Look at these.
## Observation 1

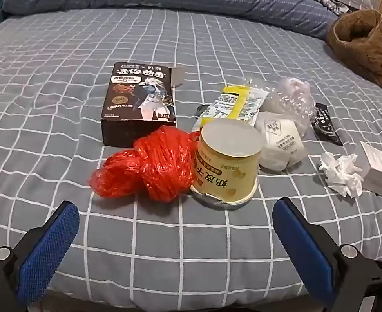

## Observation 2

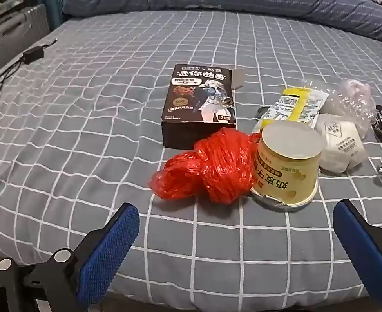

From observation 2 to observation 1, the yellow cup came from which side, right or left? Right
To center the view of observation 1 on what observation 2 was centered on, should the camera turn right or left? Left
